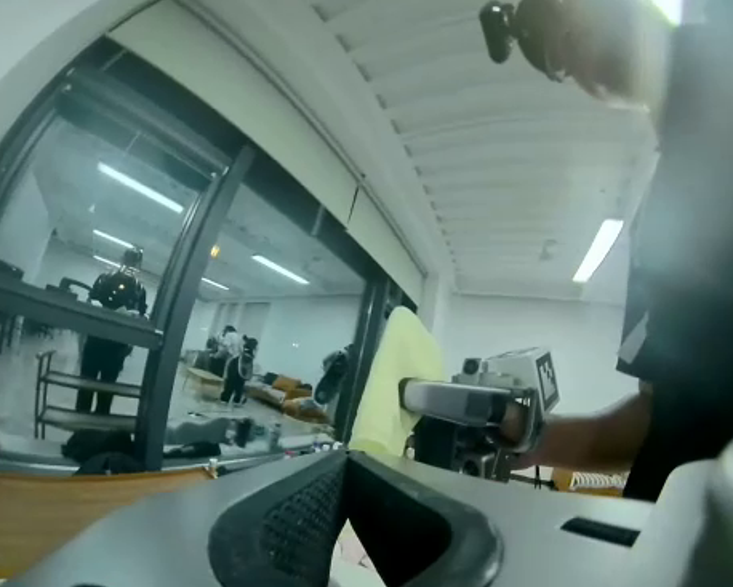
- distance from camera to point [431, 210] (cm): 249
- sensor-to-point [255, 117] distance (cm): 104
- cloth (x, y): [389, 378]
